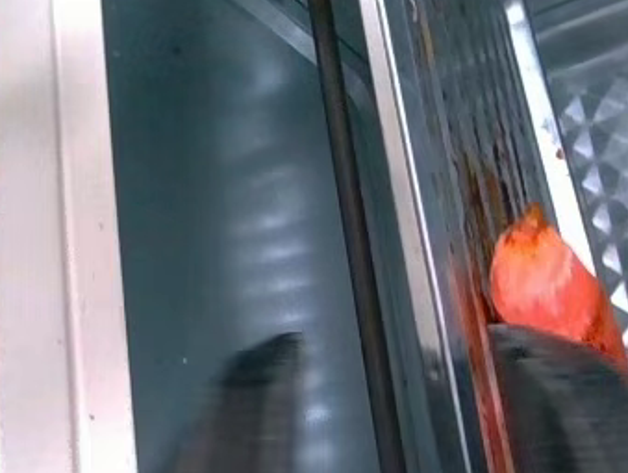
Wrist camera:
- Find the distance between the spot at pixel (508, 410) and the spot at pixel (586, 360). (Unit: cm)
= 1.1
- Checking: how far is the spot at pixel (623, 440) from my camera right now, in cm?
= 6.4
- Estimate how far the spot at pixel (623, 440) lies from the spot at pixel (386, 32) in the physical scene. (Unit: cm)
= 8.3
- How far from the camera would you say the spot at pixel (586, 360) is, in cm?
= 7.8
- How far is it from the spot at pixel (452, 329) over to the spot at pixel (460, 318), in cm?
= 0.4
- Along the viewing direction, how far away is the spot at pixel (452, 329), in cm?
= 10.5
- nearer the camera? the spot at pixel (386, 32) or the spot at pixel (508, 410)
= spot at pixel (508, 410)
